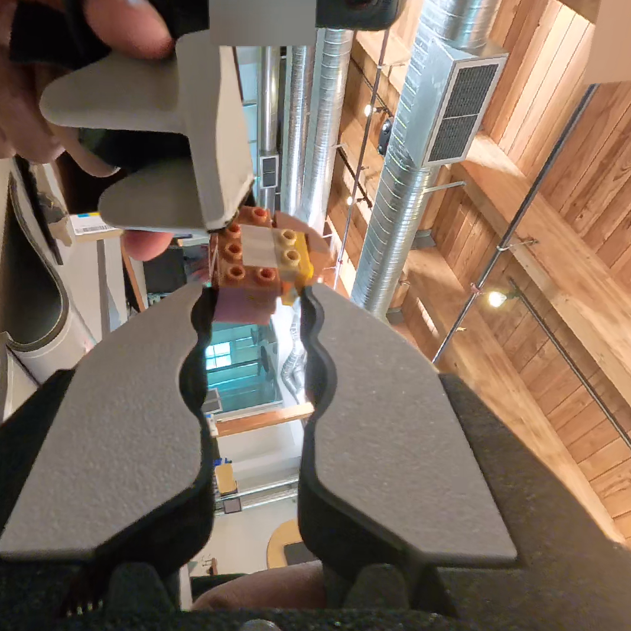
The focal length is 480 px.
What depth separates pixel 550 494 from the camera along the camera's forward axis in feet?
0.248

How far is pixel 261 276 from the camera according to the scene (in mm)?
125

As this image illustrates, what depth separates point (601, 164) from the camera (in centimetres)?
305.0

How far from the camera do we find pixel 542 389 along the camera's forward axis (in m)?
3.885

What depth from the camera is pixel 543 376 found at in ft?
12.594

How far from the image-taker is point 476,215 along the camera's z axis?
13.832ft

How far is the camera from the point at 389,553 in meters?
0.066

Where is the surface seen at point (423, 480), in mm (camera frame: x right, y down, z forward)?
(16, 25, 75)

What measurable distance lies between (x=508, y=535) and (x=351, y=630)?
2.8cm

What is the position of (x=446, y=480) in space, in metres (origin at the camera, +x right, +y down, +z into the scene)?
(0.019, 0.025, 0.076)

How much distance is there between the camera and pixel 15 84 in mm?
158

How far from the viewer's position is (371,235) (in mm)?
4182

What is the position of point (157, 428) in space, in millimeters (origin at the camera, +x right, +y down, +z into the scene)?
(-27, 19, 78)
